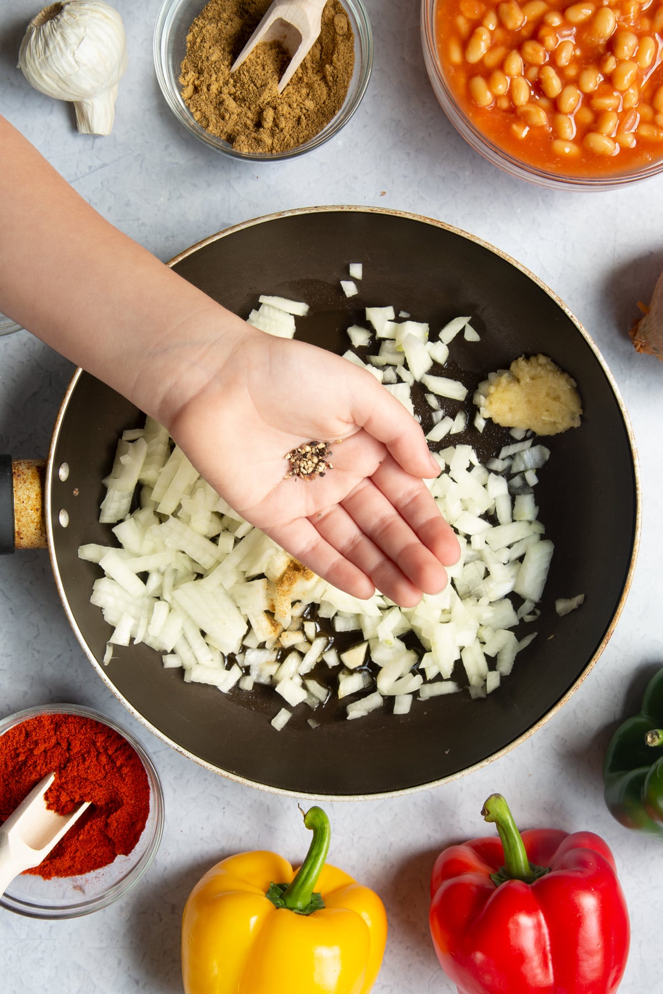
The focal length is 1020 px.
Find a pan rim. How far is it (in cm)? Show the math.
Pixel: (587, 667)
Edges: (204, 766), (522, 264)
Apparent span = √((522 - 204)² + (766 - 264)²) = 594 px
True span ≈ 27.7 cm
Distance from the camera = focal length × true span / apparent span = 1020 × 27.7 / 594 = 47.6 cm
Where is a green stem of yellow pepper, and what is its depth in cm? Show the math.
Pixel: (306, 871)
Edges: (292, 910), (324, 813)
Apparent span = √((324 - 292)² + (910 - 813)²) = 102 px
True span ≈ 4.8 cm
Distance from the camera = focal length × true span / apparent span = 1020 × 4.8 / 102 = 48.0 cm
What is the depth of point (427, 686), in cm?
51.2
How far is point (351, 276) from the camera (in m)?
0.508
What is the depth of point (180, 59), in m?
0.496
